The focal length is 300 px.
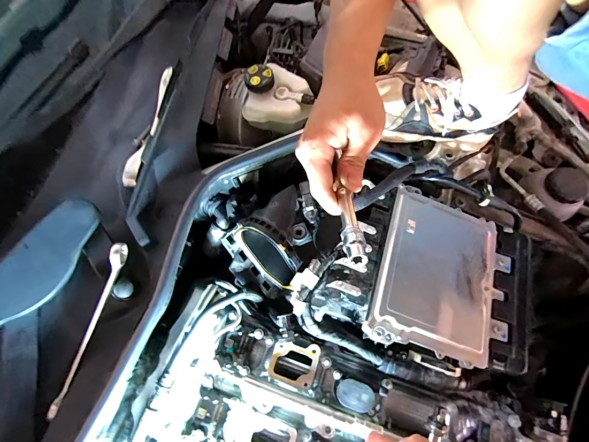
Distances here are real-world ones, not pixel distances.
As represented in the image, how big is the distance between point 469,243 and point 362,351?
0.749 ft

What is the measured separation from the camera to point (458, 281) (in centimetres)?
42.5

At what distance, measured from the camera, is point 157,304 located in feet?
1.204

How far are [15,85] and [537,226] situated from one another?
3.249 feet

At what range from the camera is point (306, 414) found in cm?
40.1

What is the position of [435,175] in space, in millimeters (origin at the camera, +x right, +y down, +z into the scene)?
(218, -70, 467)

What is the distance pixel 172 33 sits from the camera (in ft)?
1.610

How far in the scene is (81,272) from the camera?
0.372m

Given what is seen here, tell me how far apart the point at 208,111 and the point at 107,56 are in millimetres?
161

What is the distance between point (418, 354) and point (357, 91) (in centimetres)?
36.6

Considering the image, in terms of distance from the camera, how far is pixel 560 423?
0.410 metres

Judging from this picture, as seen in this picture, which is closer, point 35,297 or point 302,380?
point 35,297

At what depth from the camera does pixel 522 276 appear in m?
0.452

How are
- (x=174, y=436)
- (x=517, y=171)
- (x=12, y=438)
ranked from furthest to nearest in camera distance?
(x=517, y=171)
(x=174, y=436)
(x=12, y=438)

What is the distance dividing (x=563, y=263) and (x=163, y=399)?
81.3 centimetres

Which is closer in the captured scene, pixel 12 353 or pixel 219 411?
pixel 12 353

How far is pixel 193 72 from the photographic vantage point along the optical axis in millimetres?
488

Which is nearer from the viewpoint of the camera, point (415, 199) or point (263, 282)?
point (415, 199)

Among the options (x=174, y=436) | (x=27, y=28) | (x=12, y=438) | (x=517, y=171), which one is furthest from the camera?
(x=517, y=171)

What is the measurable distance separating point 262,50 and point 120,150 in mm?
539

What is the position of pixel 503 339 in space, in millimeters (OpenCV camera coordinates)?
(283, 161, 410)

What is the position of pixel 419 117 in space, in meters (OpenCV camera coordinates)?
(0.182, -0.151, 0.441)

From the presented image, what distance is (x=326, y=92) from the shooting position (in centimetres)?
27.0
